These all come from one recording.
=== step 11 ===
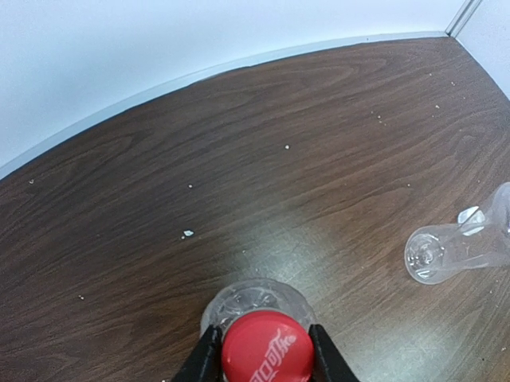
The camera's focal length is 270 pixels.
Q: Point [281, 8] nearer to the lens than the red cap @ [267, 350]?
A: no
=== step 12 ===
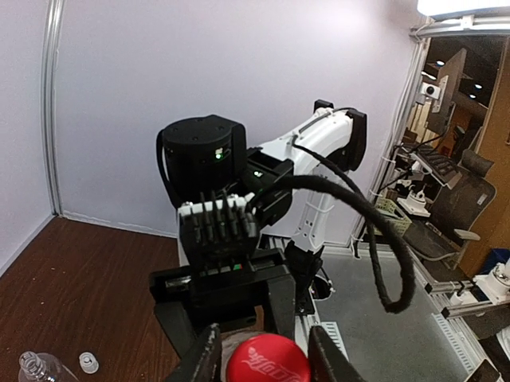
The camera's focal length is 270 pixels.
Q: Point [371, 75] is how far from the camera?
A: 0.639 m
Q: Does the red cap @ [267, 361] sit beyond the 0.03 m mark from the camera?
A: yes
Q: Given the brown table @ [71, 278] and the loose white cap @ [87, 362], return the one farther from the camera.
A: the brown table
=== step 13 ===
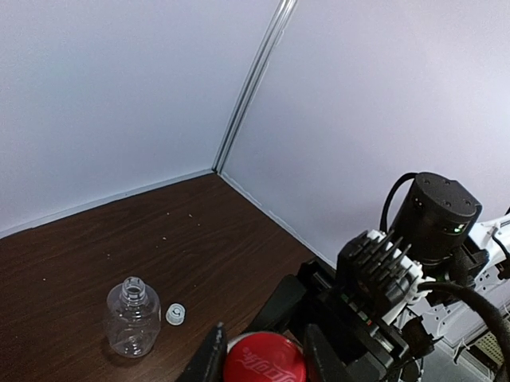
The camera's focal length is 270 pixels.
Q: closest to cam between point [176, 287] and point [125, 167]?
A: point [176, 287]
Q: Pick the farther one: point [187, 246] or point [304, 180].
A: point [304, 180]
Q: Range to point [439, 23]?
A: 0.455 m
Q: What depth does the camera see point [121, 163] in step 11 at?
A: 0.261 m
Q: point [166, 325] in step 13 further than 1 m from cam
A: no
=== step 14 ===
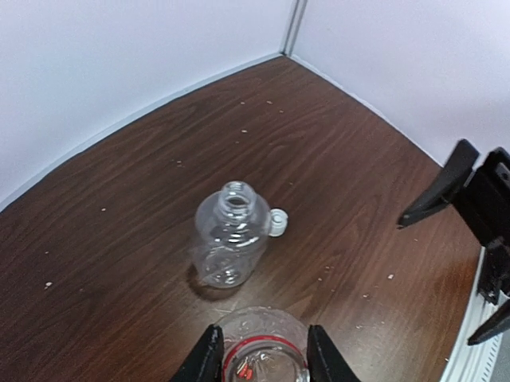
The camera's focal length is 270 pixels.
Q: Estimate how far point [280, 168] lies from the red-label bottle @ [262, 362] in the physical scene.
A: 0.390 m
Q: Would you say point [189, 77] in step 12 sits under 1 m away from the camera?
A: yes
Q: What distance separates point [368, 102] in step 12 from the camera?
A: 0.671 m
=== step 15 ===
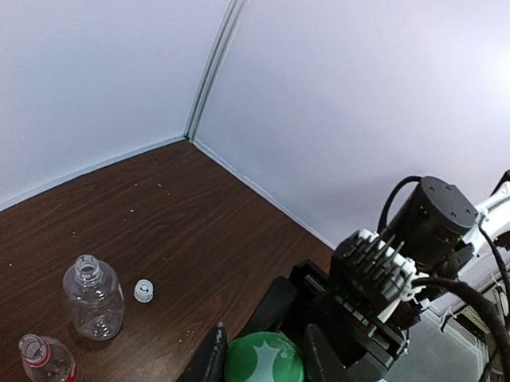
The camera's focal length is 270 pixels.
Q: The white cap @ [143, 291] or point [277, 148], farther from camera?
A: point [277, 148]
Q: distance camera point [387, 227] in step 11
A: 0.267 m
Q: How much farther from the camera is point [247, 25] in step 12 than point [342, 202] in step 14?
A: 0.126 m
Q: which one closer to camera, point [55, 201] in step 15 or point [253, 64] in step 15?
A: point [55, 201] in step 15
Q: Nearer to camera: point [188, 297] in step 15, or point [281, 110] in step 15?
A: point [188, 297] in step 15
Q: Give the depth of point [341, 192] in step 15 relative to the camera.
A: 0.692 m
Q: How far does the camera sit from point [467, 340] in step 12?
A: 0.535 m
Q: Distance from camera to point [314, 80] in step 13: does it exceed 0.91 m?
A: no
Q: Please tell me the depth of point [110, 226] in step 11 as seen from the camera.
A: 0.236 m
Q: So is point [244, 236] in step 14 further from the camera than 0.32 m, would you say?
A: no
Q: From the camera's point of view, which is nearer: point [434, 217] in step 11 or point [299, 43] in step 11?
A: point [434, 217] in step 11
